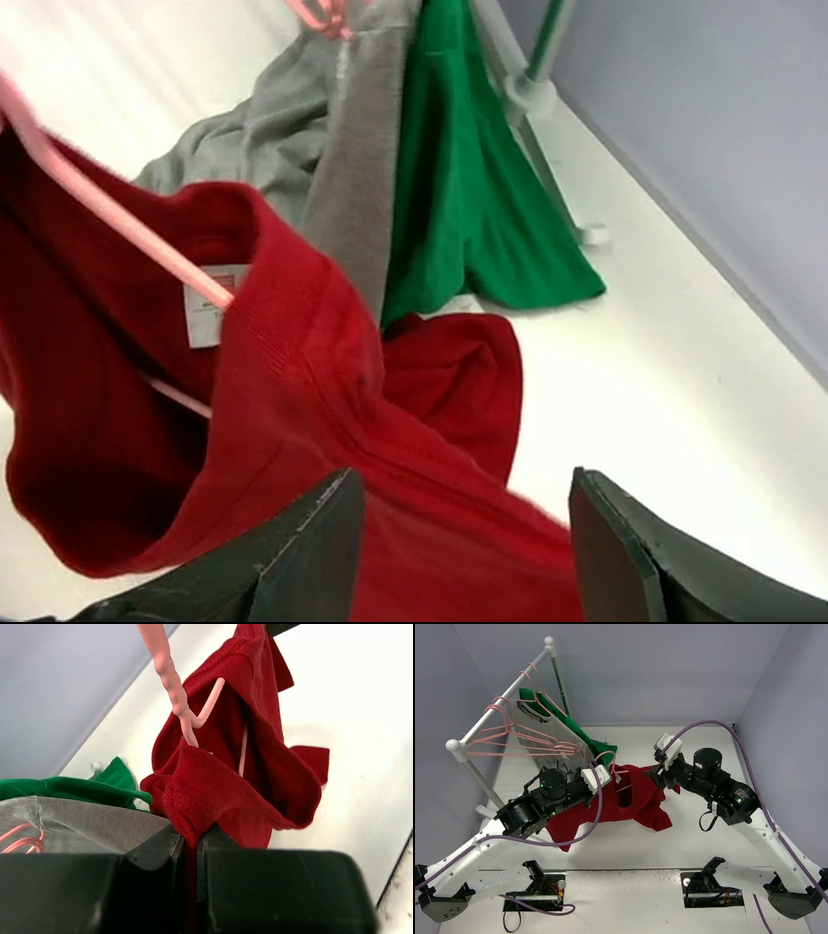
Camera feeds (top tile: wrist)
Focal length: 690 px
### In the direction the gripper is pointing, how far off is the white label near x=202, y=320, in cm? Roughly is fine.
Looks like 5 centimeters.

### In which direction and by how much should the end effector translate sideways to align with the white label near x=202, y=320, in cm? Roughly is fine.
Something like 7 centimeters left.

